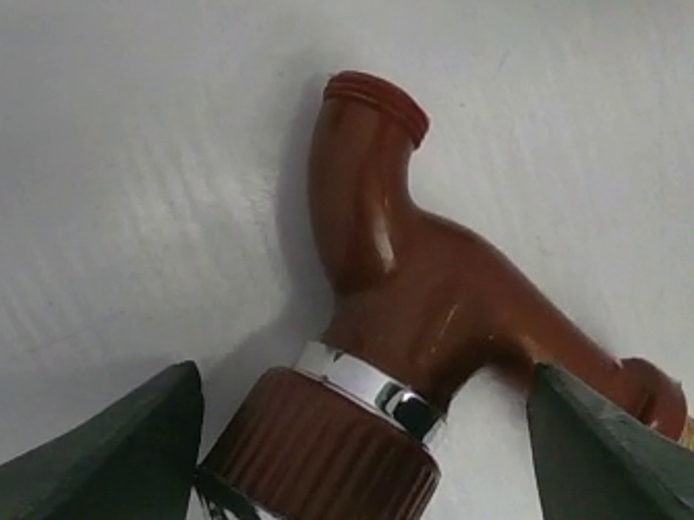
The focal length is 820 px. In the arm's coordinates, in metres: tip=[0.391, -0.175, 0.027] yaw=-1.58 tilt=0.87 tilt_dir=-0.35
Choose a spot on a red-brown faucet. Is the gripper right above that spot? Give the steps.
Red-brown faucet: pixel (317, 479)
Going straight down, the gripper lands at: (363, 384)
Error right in the picture ≈ -0.013 m
Error up in the picture ≈ -0.013 m
Picture right, in the arm's axes = (cos(yaw), sin(yaw)) = (cos(-1.58), sin(-1.58)) = (-0.009, -1.000)
Picture up, in the arm's axes = (-sin(yaw), cos(yaw)) = (1.000, -0.009)
Move = error right * picture right + error up * picture up = -0.013 * (-0.009, -1.000) + (-0.013) * (1.000, -0.009) = (-0.013, 0.013) m
Target = tip + move = (0.391, -0.175) + (-0.013, 0.013) = (0.378, -0.162) m
Distance to move = sqrt((-0.013)^2 + 0.013^2) = 0.018 m
Lined up (within 0.02 m)? 0.018 < 0.02, so yes
